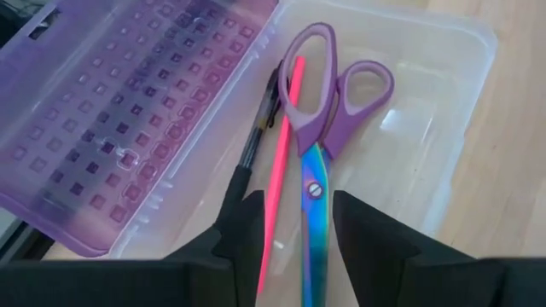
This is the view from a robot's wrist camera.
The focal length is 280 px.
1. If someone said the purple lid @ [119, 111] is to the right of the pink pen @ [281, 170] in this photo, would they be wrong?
Yes.
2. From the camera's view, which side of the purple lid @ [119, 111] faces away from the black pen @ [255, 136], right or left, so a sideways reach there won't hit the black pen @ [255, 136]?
Left.
